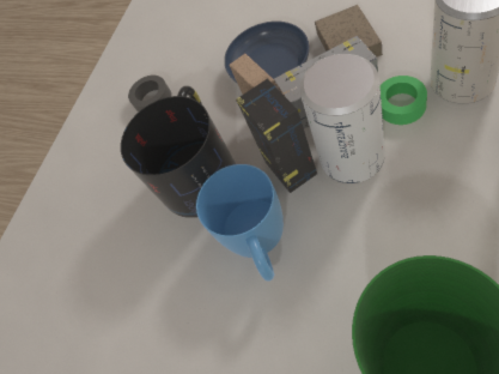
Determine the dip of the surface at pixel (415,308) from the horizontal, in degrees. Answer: approximately 81°
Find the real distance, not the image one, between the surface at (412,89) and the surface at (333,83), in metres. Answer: approximately 0.150 meters
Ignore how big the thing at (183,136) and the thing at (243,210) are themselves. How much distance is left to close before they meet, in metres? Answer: approximately 0.010 meters
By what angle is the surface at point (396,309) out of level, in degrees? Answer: approximately 82°
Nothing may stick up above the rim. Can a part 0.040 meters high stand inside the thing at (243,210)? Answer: yes
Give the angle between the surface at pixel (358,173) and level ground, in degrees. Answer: approximately 90°
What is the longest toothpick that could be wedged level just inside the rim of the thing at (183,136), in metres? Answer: approximately 0.089 meters
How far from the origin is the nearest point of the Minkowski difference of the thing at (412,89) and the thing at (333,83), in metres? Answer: approximately 0.023 meters
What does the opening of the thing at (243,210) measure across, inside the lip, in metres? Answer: approximately 0.069 meters
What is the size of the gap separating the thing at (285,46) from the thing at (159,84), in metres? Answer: approximately 0.079 meters
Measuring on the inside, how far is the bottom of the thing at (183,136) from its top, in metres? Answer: approximately 0.083 meters
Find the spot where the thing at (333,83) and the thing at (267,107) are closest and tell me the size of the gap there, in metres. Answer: approximately 0.007 meters
